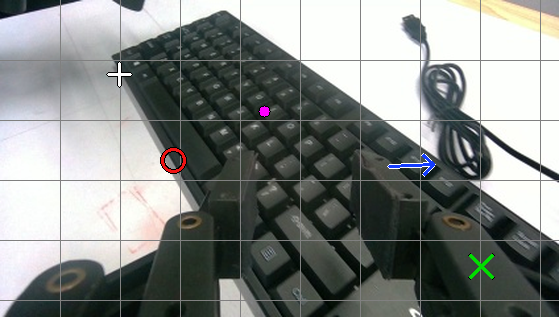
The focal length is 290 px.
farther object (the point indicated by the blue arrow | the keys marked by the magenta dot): keys marked by the magenta dot
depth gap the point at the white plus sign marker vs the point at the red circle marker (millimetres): 87
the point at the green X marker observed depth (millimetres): 54
